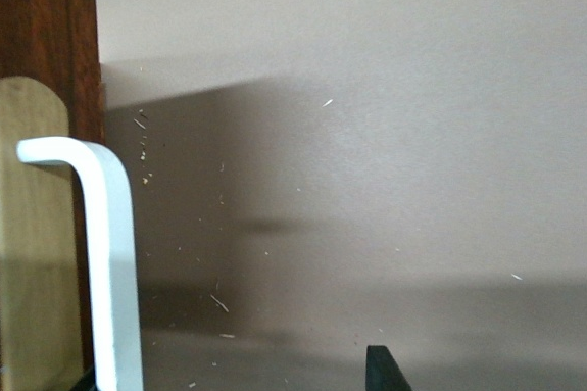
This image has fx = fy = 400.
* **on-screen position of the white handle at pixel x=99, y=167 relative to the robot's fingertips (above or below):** Above.
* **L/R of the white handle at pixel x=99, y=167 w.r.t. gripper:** Left.
